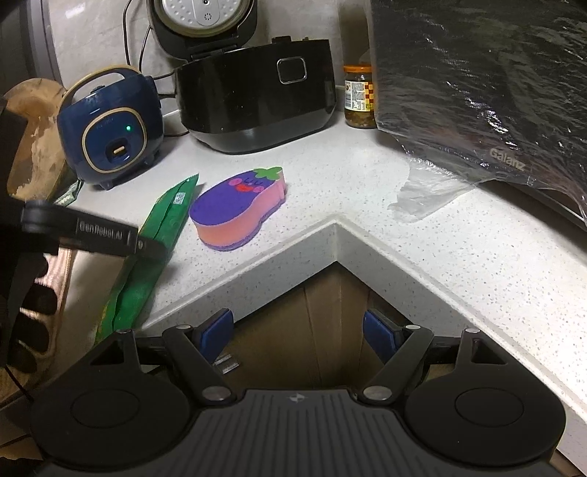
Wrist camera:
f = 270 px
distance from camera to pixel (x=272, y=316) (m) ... 0.291
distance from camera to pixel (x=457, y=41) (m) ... 0.180
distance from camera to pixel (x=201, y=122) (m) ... 0.395
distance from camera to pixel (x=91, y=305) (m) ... 0.212
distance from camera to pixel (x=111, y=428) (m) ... 0.038
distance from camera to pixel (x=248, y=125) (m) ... 0.370
